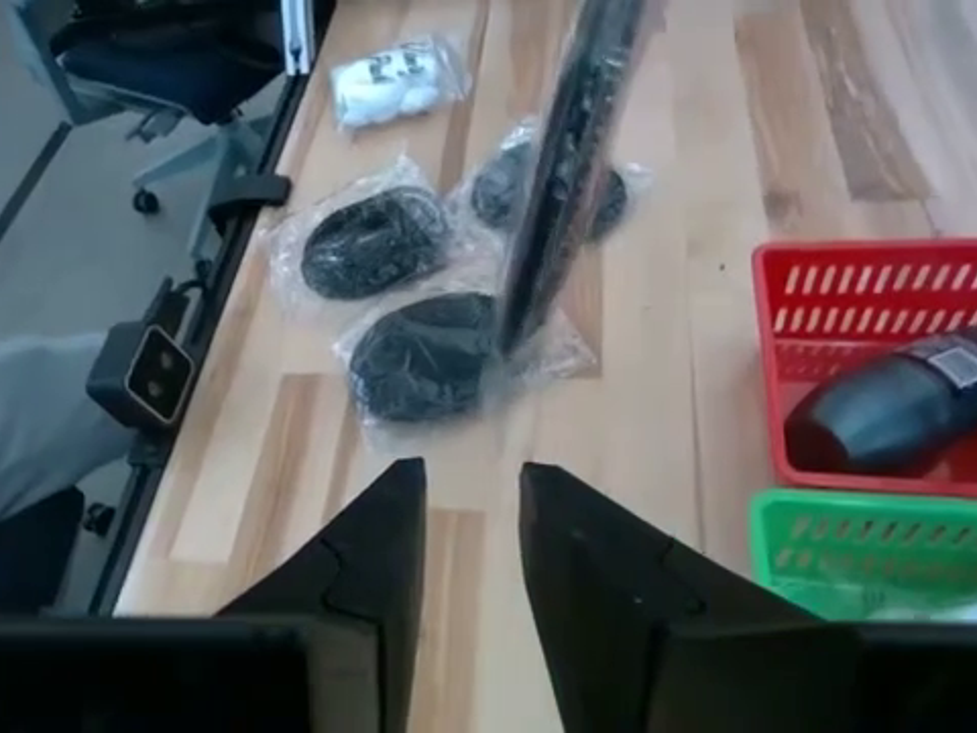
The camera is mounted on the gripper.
What's the left-right separation from the fingertips to the red tray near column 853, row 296 (cm)?
=> 18.9 cm to the right
gap between jaw tips and the green basket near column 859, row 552 (cm)?
=> 21.3 cm
Need to know: does aligning with the dark bottle near column 882, row 418 require a leftward move of the jaws? Answer yes or no.
=> no
What is the remaining forward travel for the fingers to reach the dark bottle near column 882, row 418 (cm)?
=> 13.4 cm
What is the depth gap between the gripper fingertips and the red tray, along the approach direction only (cm)?
=> 19.3 cm
